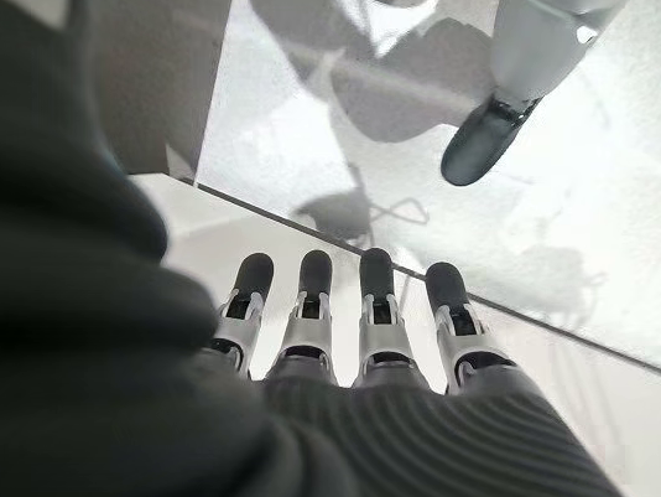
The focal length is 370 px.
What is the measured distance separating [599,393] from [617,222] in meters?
0.25

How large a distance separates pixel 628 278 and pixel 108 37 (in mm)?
865

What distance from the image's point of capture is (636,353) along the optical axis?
0.52 meters

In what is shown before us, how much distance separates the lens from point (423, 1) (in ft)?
1.63

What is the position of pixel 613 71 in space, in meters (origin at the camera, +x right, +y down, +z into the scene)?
(0.335, -0.209, 0.462)

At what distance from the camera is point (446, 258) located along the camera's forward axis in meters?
0.55

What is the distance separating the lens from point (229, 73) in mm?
583

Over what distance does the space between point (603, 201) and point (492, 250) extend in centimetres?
14.3

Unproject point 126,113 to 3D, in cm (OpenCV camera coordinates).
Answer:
(-35.1, -23.2, 63.9)

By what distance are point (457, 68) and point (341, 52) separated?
0.16 meters

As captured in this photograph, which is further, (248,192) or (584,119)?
(248,192)

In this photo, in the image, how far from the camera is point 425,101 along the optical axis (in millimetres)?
519

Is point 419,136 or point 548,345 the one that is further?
point 419,136

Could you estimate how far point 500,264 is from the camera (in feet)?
1.76

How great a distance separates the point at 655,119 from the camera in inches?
18.15

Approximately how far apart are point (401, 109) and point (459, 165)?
0.368 ft

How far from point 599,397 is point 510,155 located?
1.017ft

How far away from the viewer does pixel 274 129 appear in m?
0.58

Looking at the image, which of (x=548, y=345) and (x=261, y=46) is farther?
(x=261, y=46)

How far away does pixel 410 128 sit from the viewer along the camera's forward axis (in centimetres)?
53.0

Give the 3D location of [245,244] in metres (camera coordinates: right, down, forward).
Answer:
(-0.096, -0.004, 0.416)
